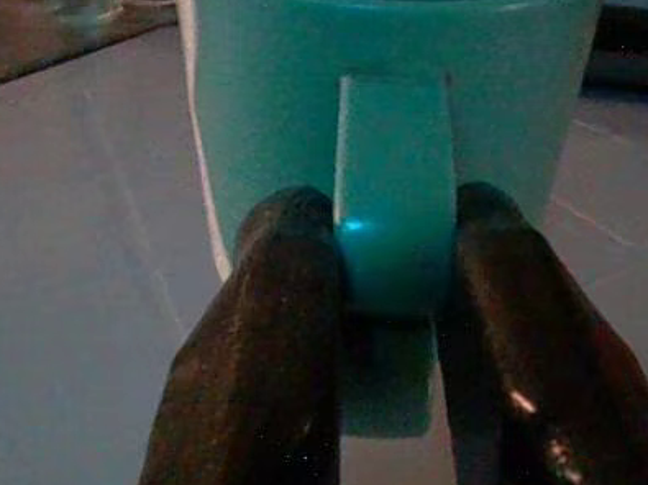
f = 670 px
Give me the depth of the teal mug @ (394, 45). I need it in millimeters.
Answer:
about 91 millimeters
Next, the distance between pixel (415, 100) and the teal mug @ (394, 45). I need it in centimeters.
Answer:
about 1.0 centimeters
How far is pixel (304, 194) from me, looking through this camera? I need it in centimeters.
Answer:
about 9.3 centimeters
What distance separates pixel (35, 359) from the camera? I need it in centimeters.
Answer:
about 21.5 centimeters
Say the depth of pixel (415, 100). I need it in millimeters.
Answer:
about 88 millimeters
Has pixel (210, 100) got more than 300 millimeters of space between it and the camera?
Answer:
no
